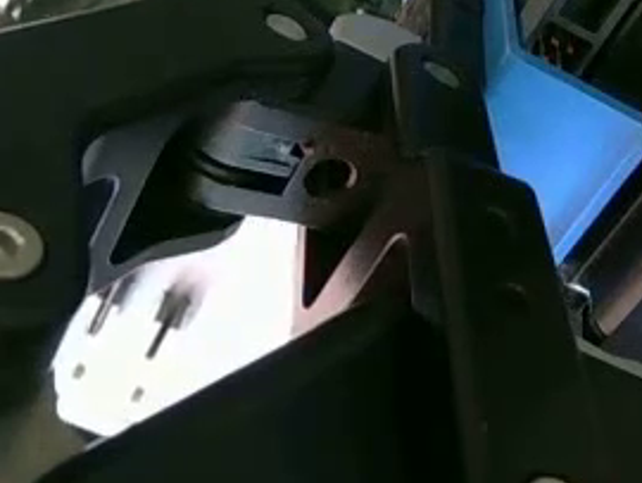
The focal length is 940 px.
> Depth check: which is nearer the camera, the point at x=338, y=291 or the point at x=614, y=431?
The point at x=614, y=431
> Please give distance of the point at x=284, y=429 from the point at x=471, y=8. Answer in cm.
About 8.8 centimeters
> is the point at x=8, y=189 behind the point at x=367, y=55 depth-wise
No
> If you measured straight from the point at x=338, y=291 to the point at x=8, y=189 with a ruler, what would you get (cm)?
About 3.8 centimeters
